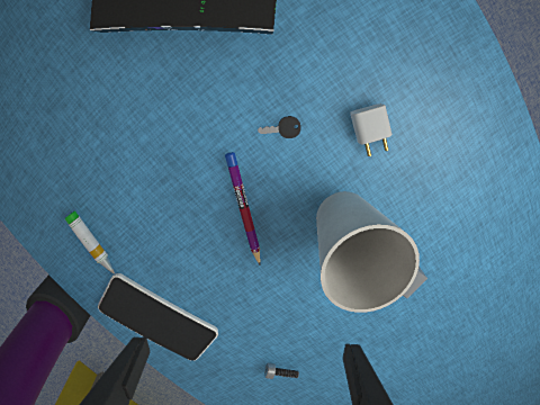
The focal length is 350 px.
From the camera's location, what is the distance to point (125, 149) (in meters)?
0.34

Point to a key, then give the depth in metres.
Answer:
(284,127), 0.331 metres

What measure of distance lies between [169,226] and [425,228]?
0.29 m

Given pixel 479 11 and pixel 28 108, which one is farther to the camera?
pixel 28 108

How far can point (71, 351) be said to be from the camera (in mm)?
1491

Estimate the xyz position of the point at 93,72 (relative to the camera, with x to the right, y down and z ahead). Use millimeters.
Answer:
(-180, -133, 307)

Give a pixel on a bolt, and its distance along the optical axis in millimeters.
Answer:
(275, 370), 431 millimeters

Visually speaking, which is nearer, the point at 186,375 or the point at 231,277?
the point at 231,277

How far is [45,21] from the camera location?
282mm

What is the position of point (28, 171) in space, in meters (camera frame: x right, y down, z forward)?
(-0.286, -0.036, 0.341)

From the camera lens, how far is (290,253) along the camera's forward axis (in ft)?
1.26

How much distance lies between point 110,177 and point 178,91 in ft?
0.39

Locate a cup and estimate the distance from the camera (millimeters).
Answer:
[362,257], 342 millimeters

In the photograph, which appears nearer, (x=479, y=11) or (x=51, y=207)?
(x=479, y=11)

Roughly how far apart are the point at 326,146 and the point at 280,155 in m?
0.05

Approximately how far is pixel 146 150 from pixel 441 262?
1.219ft

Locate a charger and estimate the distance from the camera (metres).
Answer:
(371,125), 0.315 metres

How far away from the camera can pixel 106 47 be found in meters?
0.30

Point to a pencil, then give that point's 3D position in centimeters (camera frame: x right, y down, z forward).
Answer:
[243,204], at (-2.7, 0.2, 35.2)

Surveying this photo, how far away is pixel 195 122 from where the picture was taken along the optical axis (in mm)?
330

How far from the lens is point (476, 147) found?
1.130 ft

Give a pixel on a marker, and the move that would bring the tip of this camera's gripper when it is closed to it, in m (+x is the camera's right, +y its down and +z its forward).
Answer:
[89,240], offset (-0.197, -0.013, 0.236)

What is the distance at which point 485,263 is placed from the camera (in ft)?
1.32
